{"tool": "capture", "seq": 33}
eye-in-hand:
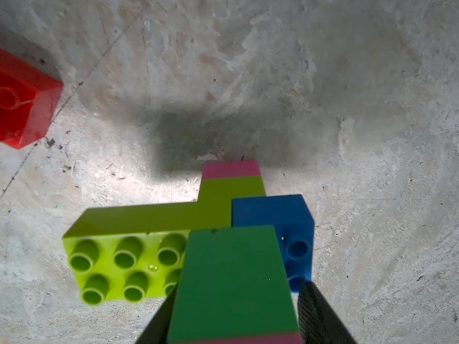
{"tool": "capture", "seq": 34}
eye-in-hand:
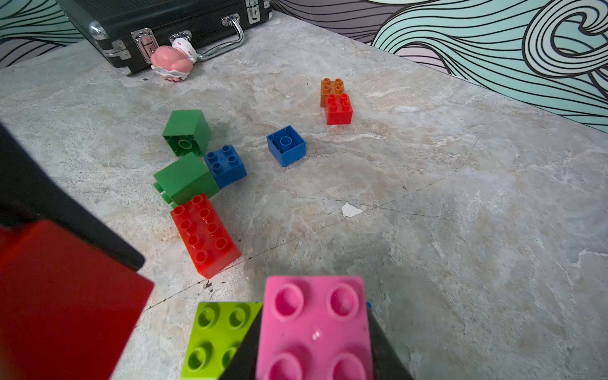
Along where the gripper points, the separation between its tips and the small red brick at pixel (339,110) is 22.7cm.
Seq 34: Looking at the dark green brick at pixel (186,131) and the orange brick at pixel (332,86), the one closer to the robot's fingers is the dark green brick.
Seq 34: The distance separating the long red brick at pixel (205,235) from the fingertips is 12.4cm.
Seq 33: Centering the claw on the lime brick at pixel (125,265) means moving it 4.5cm to the left and 0.7cm up.
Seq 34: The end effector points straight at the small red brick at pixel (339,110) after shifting 3.6cm to the right and 4.8cm up.
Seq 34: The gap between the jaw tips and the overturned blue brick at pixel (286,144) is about 17.5cm.
